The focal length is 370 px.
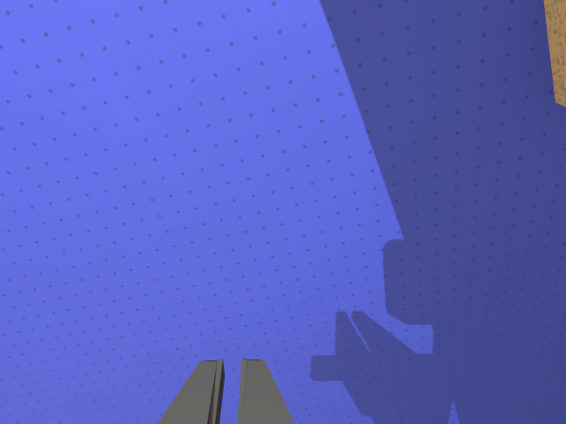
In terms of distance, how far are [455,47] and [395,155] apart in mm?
63

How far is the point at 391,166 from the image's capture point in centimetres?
22.8

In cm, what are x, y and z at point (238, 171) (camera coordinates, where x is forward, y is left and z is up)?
(22.7, 2.7, 2.4)

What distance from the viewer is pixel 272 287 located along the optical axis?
27.8cm

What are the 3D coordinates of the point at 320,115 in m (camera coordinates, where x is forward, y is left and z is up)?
(0.210, -0.021, 0.054)

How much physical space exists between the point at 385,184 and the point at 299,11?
0.111 m

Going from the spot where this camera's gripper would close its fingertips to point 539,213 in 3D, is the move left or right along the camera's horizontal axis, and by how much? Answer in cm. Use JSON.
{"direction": "right", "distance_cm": 18.2}

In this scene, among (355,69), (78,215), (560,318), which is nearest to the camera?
(355,69)

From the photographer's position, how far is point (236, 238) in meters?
0.254

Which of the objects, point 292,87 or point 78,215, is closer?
point 292,87

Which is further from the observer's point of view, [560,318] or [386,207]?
[560,318]

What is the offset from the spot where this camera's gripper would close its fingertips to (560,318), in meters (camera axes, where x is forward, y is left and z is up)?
(0.208, -0.237, -0.047)

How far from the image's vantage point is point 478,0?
7.16 inches

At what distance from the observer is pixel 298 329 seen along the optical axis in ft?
0.993

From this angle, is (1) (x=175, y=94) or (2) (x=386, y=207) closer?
(1) (x=175, y=94)

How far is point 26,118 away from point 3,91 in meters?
0.016

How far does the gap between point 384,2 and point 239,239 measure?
16.2 centimetres

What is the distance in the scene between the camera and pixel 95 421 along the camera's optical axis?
0.366 meters

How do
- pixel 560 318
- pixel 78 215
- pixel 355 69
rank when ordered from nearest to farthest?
pixel 355 69 → pixel 78 215 → pixel 560 318

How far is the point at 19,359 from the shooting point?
1.034 feet

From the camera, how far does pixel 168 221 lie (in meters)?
0.245

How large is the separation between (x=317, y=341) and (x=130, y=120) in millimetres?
220

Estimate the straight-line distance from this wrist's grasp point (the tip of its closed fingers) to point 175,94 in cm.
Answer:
15.6

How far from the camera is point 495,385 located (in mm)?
348

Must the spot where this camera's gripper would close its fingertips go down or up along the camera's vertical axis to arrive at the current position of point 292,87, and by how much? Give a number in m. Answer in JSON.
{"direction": "up", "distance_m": 0.106}

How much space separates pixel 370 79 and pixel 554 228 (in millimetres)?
170

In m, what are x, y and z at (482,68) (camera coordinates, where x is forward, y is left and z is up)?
(0.199, -0.106, 0.076)
